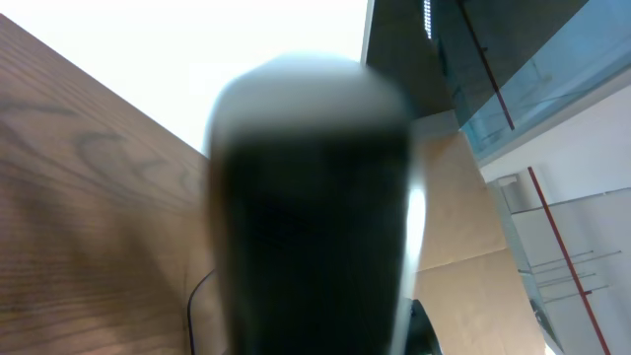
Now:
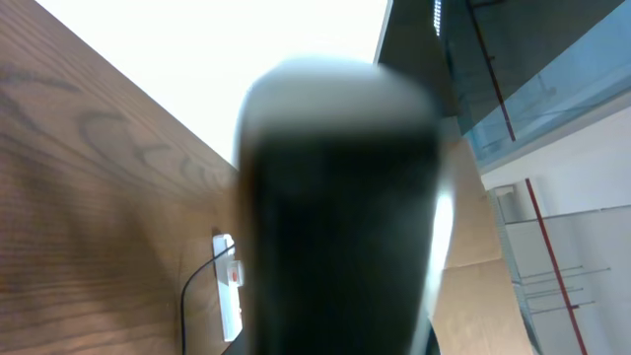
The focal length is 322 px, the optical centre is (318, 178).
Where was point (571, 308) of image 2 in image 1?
[584, 294]
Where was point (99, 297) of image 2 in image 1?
[105, 311]
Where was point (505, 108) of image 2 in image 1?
[502, 98]
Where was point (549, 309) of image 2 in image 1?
[562, 296]
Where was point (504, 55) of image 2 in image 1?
[496, 46]
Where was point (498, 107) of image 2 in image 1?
[493, 98]
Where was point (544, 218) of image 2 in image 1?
[550, 205]
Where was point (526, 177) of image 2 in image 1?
[529, 166]
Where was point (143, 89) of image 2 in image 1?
[137, 107]
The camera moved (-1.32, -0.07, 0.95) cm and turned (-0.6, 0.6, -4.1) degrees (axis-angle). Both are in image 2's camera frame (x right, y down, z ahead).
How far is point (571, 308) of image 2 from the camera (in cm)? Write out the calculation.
In image 1: (584, 294)
Lens distortion: small
Corrected for the turn = (584, 294) rotated by (0.6, -0.6, 4.1) degrees = (569, 308)
Disparity in x = 569 − 571 = -2 px, too small to triangulate
Estimated depth ≈ 310.2 cm
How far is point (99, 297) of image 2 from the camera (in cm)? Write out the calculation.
In image 1: (105, 311)
Lens distortion: small
Corrected for the turn = (105, 311) rotated by (0.6, -0.6, 4.1) degrees = (92, 292)
Disparity in x = 92 − 99 = -7 px, too small to triangulate
Estimated depth ≈ 31.3 cm
